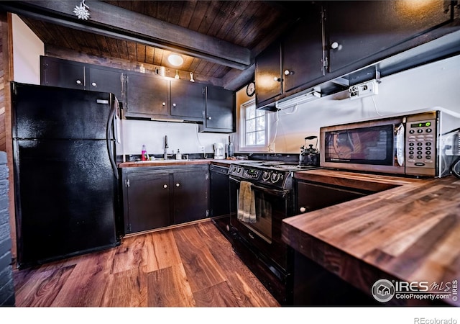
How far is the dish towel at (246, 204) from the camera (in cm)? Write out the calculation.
Edge pixels: (246, 181), (246, 222)
Physical size ≈ 38.6 cm
Size in the image = 222 − 181 = 41 px
Focal length ≈ 170 px
Distance from the camera = focal length × physical size ÷ size in the image = 170 × 38.6 ÷ 41 = 160.0 cm
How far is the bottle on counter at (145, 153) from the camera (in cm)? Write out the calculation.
Edge pixels: (144, 144), (144, 160)
Physical size ≈ 25.0 cm
Size in the image = 160 − 144 = 16 px
Distance from the camera = focal length × physical size ÷ size in the image = 170 × 25.0 ÷ 16 = 265.6 cm
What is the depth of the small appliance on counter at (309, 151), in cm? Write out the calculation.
Edge pixels: (309, 136), (309, 166)
Physical size ≈ 28.8 cm
Size in the image = 166 − 136 = 30 px
Distance from the camera = focal length × physical size ÷ size in the image = 170 × 28.8 ÷ 30 = 163.2 cm
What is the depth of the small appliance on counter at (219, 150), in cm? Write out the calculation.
Edge pixels: (218, 142), (219, 159)
Physical size ≈ 31.5 cm
Size in the image = √((219 − 218)² + (159 − 142)²) = 17 px
Distance from the camera = focal length × physical size ÷ size in the image = 170 × 31.5 ÷ 17 = 315.0 cm
